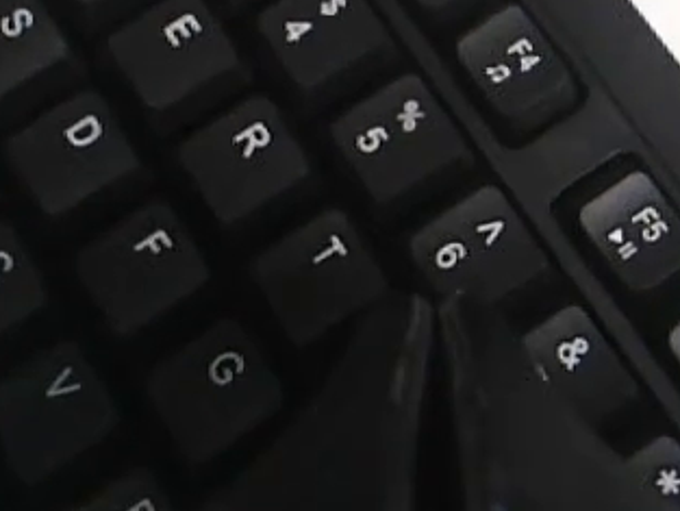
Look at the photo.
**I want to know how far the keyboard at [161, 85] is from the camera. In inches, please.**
5.9 inches

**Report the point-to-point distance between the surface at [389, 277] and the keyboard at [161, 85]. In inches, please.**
1.6 inches

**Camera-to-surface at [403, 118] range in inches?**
5.7 inches

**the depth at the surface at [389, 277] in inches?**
5.7 inches

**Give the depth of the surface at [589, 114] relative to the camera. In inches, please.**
5.7 inches

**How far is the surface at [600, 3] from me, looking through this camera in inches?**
5.8 inches

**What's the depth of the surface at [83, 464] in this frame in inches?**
5.7 inches

